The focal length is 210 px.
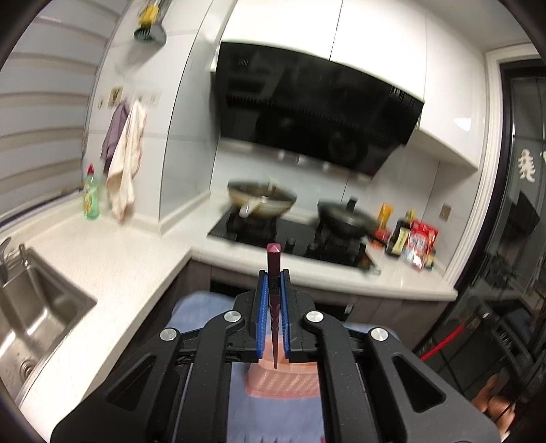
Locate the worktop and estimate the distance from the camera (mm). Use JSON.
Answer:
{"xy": [113, 258], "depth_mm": 494}

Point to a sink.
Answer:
(37,306)

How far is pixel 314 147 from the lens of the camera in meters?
1.025

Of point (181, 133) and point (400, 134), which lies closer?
point (181, 133)

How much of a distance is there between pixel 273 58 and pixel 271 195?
58.2 centimetres

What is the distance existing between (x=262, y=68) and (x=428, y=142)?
2.894 feet

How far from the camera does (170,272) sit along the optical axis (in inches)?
21.22

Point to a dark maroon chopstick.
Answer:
[273,269]

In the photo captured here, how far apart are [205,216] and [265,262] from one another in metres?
0.420

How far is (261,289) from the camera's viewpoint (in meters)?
0.103

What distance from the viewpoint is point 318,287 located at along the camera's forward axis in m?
0.739

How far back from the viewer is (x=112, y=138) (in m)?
0.531

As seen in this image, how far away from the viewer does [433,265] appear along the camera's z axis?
39.76 inches

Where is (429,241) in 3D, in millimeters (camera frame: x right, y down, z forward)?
(861, 111, 926)

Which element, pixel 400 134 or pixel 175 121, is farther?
pixel 400 134

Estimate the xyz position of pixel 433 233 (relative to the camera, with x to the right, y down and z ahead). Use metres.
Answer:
(0.879, 0.070, 0.907)

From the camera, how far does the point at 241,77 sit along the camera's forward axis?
2.310ft

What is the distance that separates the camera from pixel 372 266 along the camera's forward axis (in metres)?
0.872

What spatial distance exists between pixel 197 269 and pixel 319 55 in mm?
962

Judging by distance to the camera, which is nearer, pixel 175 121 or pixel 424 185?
pixel 175 121
